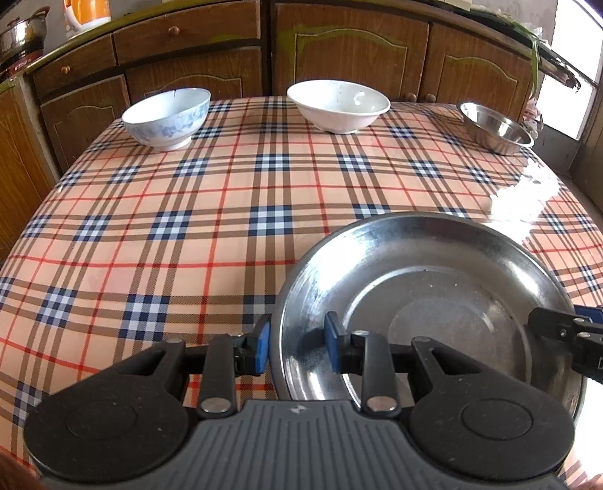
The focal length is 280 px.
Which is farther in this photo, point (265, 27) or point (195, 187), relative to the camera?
point (265, 27)

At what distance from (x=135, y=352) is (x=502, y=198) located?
455 mm

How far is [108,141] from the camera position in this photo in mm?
380

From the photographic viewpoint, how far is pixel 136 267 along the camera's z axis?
0.224 metres

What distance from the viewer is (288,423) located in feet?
0.181

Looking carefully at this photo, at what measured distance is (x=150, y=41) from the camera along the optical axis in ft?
1.478

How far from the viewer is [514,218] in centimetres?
28.6

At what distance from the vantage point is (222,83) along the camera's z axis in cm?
59.3

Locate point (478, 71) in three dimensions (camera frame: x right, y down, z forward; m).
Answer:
(0.484, -0.505, 0.525)

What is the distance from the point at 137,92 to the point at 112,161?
41.5cm

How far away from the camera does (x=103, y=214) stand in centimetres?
26.6

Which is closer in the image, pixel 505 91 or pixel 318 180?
pixel 318 180

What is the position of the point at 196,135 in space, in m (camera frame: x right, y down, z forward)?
(-0.160, -0.187, 0.384)

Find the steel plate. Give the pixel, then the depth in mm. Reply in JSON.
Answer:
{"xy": [433, 286], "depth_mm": 193}

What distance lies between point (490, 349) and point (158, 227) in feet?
1.012

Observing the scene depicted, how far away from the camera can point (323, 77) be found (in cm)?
58.9

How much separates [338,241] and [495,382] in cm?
14.0

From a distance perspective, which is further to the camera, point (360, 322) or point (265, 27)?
point (265, 27)
